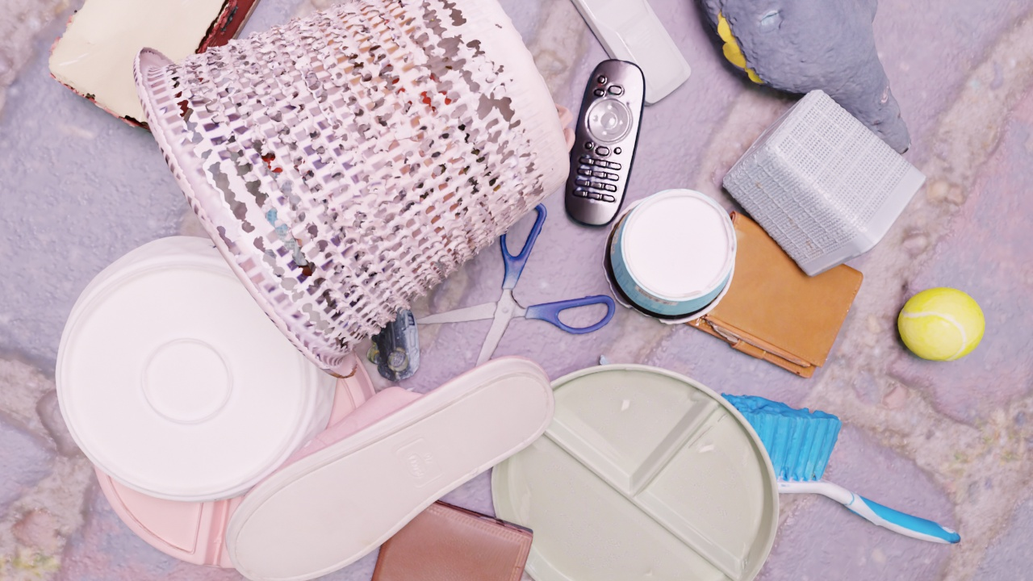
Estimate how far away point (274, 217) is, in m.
0.571
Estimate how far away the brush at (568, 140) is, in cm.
58.8
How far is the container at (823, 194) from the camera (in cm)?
59.4
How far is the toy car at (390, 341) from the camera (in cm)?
59.7
